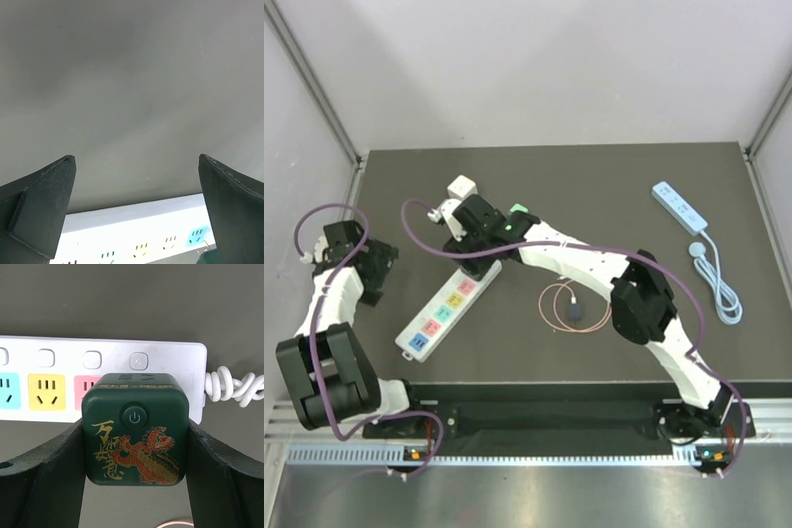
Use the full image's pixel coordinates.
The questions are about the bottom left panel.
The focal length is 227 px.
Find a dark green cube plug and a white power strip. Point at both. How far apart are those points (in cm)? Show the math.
Dark green cube plug: pixel (136, 435), depth ≈ 11.8 cm
White power strip: pixel (73, 349), depth ≈ 20.1 cm
Gap in the image plane ≈ 8.4 cm
Depth gap = 20.1 - 11.8 = 8.3 cm
Total distance = sqrt(gap in the image plane^2 + depth gap^2) = sqrt(8.4^2 + 8.3^2) = 11.8 cm
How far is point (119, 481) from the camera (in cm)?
12.6
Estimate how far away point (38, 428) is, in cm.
24.2
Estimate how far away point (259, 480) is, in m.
0.051
